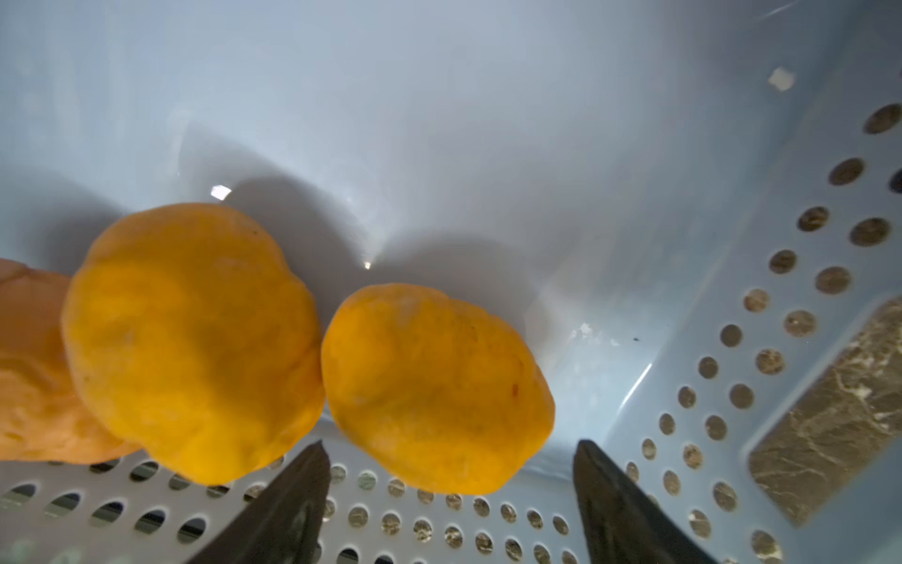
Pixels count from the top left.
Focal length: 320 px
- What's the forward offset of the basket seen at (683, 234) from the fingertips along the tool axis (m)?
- about 0.060 m
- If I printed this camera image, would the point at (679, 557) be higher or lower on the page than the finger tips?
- lower
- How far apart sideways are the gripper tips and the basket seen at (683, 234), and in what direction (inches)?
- right: 3.7 in
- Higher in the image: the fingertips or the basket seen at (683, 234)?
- the basket seen at (683, 234)
